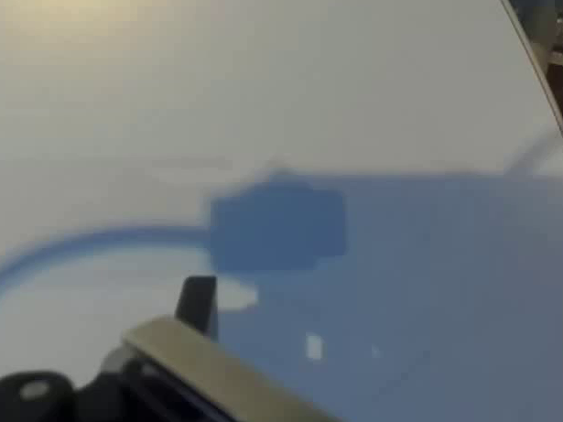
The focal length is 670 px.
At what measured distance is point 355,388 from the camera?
24.7cm

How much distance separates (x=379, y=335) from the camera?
24.2 centimetres

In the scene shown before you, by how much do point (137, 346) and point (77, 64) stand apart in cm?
12.6

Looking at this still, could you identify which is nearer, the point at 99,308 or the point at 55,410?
the point at 55,410

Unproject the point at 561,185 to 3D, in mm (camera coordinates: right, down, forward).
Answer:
(97, -9, 234)

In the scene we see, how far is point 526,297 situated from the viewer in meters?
0.243

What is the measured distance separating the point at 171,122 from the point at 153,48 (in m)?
0.024

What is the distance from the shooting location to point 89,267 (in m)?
0.226

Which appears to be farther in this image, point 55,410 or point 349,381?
point 349,381

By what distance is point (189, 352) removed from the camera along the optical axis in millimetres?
110

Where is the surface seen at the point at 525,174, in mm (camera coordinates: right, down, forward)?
(84, -13, 232)

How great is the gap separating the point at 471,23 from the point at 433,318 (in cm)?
10.2

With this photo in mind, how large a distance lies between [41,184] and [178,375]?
0.133 metres

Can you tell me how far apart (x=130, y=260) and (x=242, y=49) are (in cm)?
7.9

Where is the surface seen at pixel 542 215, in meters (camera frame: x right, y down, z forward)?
(0.091, 0.002, 0.236)

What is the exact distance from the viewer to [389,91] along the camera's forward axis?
221 millimetres

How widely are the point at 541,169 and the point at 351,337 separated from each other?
8.8 cm

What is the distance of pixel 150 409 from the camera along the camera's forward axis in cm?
10.4

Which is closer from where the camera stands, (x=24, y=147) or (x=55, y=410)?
(x=55, y=410)

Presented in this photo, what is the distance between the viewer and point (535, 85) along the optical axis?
22.5 centimetres

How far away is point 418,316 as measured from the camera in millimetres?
241
